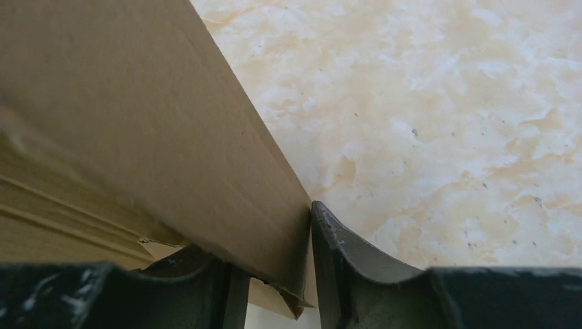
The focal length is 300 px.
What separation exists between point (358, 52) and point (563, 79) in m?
0.150

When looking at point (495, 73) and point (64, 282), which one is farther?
point (495, 73)

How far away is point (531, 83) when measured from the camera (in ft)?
0.710

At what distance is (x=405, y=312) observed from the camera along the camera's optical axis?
3.6cm

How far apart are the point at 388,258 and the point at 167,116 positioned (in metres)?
0.068

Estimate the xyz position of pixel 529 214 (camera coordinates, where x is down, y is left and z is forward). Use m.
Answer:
(0.029, -0.145, 0.178)

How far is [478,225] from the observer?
18.0 cm

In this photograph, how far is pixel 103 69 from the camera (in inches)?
2.09

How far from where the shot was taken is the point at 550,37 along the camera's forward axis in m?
0.231

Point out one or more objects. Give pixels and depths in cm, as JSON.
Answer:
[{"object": "side panel", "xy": [137, 123], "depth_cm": 5.9}]

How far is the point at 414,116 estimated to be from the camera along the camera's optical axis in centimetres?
21.9

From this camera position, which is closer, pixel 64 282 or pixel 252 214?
pixel 64 282

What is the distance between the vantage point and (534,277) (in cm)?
3.3

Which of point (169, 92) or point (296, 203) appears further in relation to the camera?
point (296, 203)

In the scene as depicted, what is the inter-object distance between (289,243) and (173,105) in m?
0.081

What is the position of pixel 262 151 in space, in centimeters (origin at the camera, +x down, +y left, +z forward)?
(-0.6, 1.1, 11.3)

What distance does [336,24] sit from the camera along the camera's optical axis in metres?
0.273
